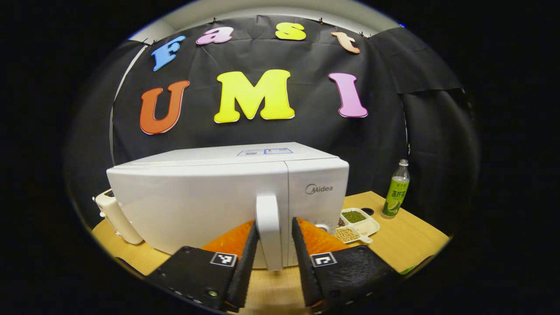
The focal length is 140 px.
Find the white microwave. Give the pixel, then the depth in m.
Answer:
(197, 196), 0.131 m

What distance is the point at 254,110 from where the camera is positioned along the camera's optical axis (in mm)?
548

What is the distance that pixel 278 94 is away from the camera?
0.553 meters

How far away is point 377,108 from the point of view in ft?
1.755

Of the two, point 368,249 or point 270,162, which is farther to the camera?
point 270,162

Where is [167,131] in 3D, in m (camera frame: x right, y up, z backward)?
(-0.499, 0.145, -0.469)

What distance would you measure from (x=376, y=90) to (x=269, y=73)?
1.840ft

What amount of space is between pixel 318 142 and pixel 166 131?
0.685 metres

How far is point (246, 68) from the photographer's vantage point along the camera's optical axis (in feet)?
1.668

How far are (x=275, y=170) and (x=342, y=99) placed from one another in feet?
2.021

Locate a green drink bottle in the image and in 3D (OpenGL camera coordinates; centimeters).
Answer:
(396, 190), at (31.8, -9.7, -27.2)

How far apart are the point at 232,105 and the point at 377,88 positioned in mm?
746

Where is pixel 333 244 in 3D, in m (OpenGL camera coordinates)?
(0.041, -0.074, -0.083)

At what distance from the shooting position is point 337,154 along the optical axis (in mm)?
585

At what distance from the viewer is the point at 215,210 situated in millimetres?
137

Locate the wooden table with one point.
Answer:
[407,240]

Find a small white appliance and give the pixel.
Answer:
(116, 217)

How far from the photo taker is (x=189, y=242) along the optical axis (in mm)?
142

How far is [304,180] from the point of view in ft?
0.461

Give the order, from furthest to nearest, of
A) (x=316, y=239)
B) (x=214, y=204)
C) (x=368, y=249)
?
(x=214, y=204) → (x=316, y=239) → (x=368, y=249)

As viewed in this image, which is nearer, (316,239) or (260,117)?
(316,239)
